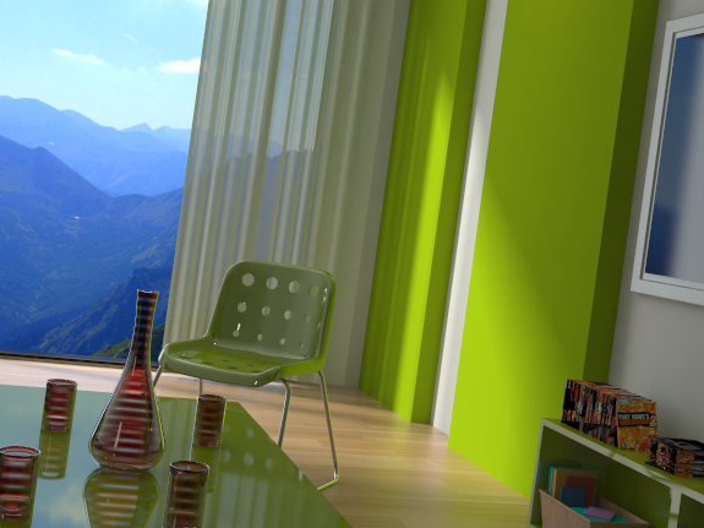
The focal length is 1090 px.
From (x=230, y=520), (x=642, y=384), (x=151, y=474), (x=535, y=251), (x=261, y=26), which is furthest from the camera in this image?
(x=261, y=26)

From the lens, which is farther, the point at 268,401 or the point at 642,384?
the point at 268,401

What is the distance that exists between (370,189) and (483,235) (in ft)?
4.85

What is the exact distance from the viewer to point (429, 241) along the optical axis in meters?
5.40

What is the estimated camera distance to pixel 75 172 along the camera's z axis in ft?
38.3

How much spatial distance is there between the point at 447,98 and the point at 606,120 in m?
1.63

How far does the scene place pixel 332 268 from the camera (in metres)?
5.97

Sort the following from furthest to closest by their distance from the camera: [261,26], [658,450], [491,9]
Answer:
[261,26] → [491,9] → [658,450]

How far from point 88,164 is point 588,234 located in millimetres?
8691

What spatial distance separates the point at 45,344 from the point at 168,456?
9.57 m

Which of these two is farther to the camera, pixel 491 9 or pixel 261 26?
pixel 261 26

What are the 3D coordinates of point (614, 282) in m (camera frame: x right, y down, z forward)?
(0.93, 0.06, 3.82)

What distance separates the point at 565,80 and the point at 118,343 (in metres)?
8.55

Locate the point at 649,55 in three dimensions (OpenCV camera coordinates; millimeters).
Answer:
(1053, -736, 3792)

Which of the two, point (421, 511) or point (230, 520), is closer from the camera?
point (230, 520)

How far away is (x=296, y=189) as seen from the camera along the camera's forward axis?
5908 millimetres

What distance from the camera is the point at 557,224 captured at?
13.5ft

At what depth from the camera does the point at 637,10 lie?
12.3 feet

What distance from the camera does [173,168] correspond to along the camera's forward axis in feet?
38.8

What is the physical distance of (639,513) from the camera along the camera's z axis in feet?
11.5

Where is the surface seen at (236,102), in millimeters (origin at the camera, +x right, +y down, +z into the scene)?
(-615, -864, 5791)

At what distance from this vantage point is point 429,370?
5.38m

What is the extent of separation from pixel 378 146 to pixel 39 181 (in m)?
6.46
